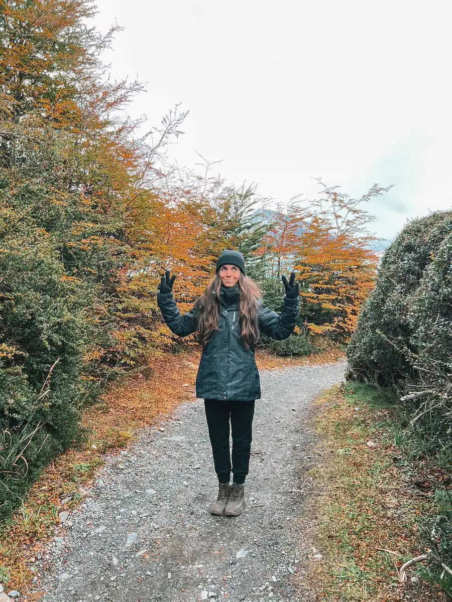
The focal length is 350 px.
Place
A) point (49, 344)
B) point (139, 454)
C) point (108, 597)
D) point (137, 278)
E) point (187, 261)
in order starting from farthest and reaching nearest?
point (187, 261) → point (137, 278) → point (139, 454) → point (49, 344) → point (108, 597)

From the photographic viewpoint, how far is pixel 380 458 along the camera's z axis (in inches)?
136

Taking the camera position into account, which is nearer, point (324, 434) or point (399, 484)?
point (399, 484)

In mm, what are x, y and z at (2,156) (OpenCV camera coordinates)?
(-2892, -1870, 4488)

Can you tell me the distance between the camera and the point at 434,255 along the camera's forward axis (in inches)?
146

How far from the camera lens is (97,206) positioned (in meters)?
5.88

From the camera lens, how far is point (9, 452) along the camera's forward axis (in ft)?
9.54

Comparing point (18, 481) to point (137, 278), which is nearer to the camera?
point (18, 481)

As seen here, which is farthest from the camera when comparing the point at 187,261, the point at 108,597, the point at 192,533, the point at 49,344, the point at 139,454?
the point at 187,261

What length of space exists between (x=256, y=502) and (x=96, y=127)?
6383 millimetres

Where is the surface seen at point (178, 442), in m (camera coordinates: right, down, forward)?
(-0.64, 1.89, 4.64)

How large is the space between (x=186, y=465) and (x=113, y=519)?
113 cm

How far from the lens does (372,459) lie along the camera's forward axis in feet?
11.5

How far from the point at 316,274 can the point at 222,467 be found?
8.91 metres

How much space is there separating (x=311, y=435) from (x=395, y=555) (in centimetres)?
234

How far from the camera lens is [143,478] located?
371 centimetres

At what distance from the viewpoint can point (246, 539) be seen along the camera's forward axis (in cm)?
272

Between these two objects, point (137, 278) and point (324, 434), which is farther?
point (137, 278)

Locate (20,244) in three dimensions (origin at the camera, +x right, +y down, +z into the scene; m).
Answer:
(-1.94, -0.53, 3.27)

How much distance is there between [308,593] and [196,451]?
2.38m

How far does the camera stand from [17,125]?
4.38 m

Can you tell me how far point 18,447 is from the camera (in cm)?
303

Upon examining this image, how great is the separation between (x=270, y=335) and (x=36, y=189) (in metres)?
3.23
